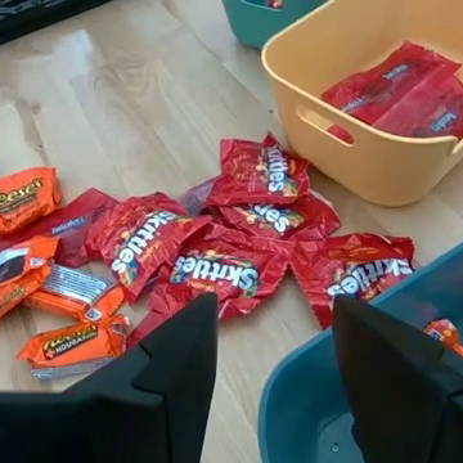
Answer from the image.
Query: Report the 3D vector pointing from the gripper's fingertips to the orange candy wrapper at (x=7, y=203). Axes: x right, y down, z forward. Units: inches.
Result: (-7.4, -1.6, 8.3)
